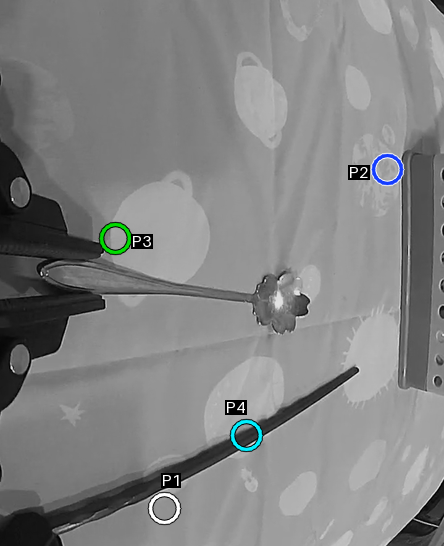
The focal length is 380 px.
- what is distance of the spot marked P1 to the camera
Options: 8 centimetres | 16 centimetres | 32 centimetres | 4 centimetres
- 16 centimetres
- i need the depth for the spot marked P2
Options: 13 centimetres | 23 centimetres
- 23 centimetres
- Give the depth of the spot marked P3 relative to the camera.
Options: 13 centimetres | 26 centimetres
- 13 centimetres
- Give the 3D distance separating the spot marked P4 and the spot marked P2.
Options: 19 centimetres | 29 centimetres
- 19 centimetres
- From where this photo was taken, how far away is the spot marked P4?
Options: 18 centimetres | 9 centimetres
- 18 centimetres
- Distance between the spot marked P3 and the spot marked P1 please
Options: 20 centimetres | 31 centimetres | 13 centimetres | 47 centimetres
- 13 centimetres
